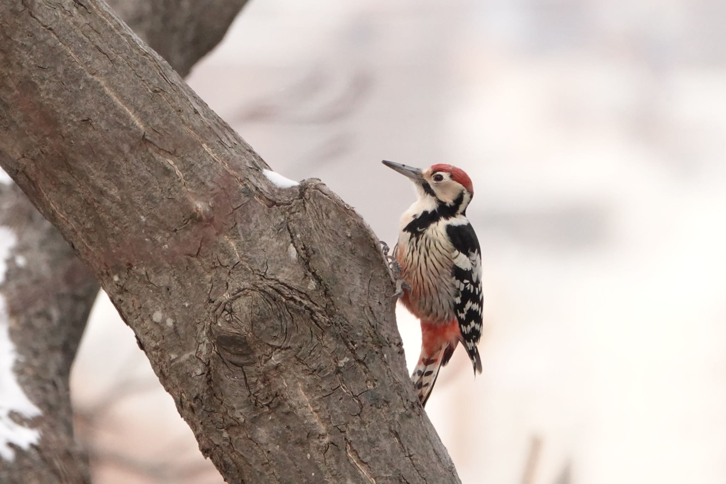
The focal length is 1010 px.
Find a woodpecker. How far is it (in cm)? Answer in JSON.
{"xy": [441, 269], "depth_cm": 91.5}
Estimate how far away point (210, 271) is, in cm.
60.2
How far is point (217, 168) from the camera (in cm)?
61.2
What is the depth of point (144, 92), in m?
0.609
